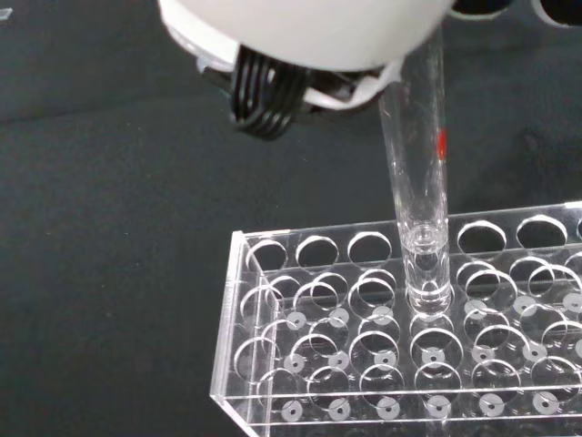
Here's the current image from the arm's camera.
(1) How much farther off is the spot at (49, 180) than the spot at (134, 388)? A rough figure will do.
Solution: About 0.12 meters.
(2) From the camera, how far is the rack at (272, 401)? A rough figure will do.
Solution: About 0.28 meters.
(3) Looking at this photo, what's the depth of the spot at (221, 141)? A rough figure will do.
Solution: About 0.41 meters.
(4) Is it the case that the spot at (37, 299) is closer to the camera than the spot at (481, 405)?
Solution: Nope.
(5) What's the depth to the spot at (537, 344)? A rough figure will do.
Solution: About 0.26 meters.
